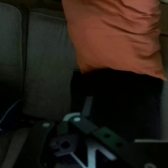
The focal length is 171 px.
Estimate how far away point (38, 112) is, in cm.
94.9
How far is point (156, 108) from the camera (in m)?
0.704
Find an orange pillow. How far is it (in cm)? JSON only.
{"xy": [117, 37], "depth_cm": 58.1}
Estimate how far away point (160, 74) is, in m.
0.654
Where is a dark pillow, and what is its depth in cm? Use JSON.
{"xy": [119, 105], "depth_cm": 68.5}
